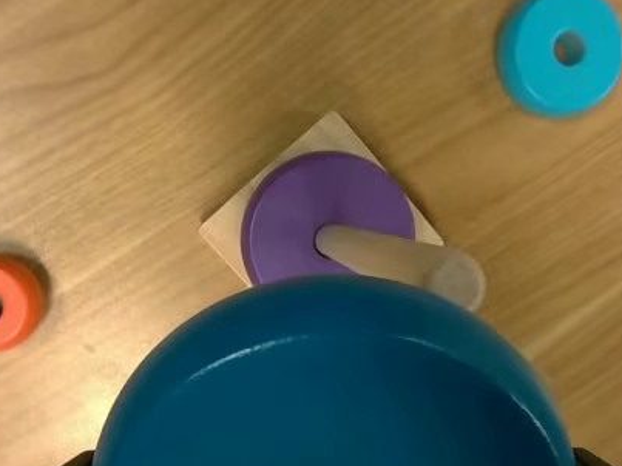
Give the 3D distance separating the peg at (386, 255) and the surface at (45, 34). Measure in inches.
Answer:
8.1 inches
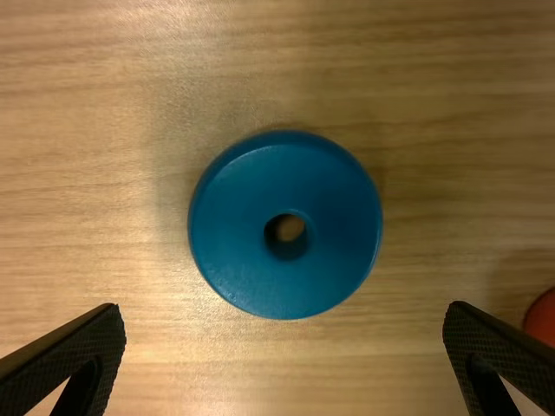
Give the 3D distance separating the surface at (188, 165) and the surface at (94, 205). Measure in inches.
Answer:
1.5 inches
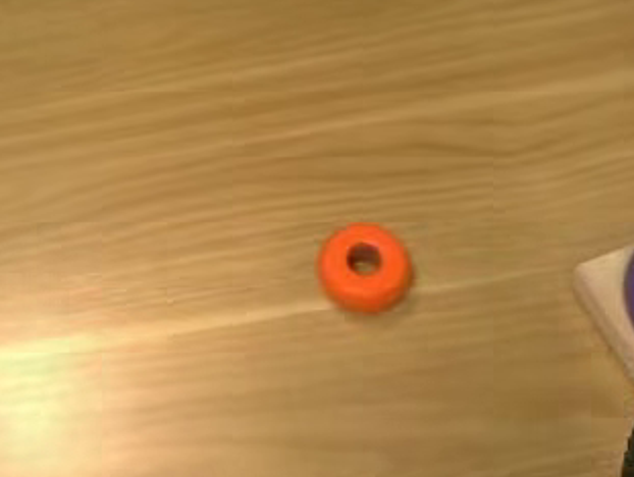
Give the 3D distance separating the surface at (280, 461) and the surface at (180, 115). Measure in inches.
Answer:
8.0 inches
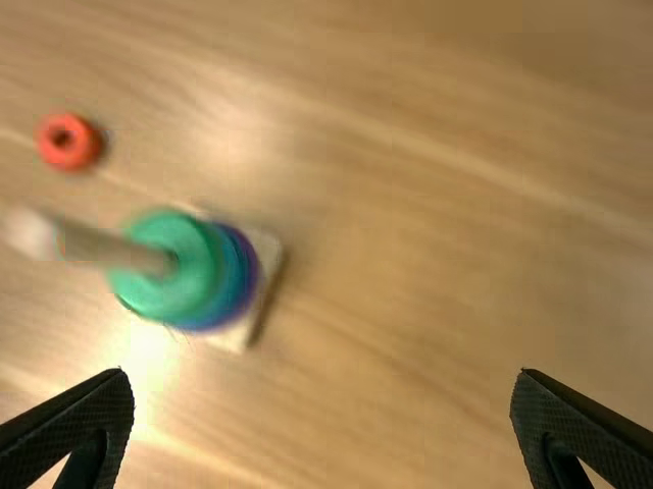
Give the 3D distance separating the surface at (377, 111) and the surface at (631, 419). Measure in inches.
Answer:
11.7 inches
